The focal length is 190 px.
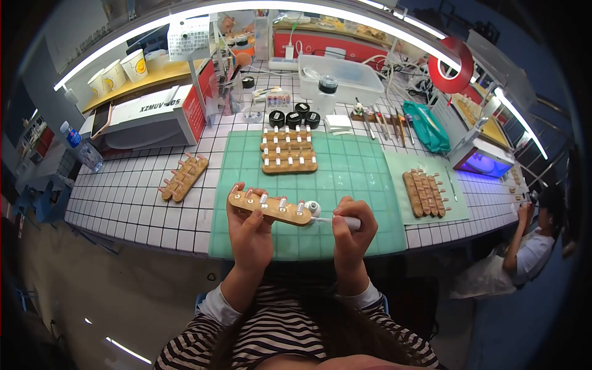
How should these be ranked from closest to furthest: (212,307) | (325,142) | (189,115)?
(212,307), (189,115), (325,142)

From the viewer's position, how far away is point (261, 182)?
38.3cm

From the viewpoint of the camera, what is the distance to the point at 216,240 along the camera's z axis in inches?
12.72

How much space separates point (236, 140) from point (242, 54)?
21.4cm

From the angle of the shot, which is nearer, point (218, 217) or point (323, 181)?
point (218, 217)

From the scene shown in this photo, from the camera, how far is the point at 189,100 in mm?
334

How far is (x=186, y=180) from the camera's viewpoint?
1.176 ft

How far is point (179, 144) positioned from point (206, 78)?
0.19m

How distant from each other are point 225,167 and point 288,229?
18.8 cm

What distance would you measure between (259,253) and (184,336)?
189mm

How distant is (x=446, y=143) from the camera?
1.374 feet

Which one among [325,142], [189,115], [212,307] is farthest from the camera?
[325,142]

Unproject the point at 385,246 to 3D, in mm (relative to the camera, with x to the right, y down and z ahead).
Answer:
(190, 107, 335)

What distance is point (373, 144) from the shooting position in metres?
0.45

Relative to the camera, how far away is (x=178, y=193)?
34.7 cm

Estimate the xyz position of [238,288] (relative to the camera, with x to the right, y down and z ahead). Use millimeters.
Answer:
(-85, 160, 282)

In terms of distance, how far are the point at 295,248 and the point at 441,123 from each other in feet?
2.02

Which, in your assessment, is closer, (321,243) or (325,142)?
(321,243)

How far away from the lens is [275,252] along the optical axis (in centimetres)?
32.1

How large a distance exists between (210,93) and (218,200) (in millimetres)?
289

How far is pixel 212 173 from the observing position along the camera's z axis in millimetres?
387

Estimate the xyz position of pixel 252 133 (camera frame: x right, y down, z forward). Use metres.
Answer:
(-0.088, -0.141, 0.439)
